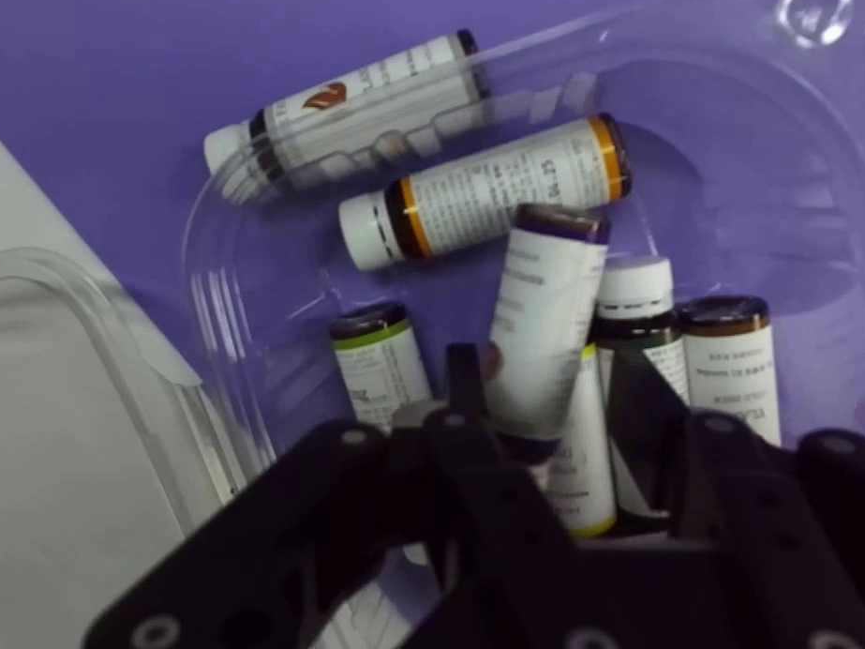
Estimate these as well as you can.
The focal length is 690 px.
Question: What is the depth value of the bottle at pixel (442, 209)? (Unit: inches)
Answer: 7.1 inches.

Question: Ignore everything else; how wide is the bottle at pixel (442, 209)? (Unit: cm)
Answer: 2.2 centimetres.

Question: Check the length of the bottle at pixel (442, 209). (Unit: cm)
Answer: 7.7 centimetres.

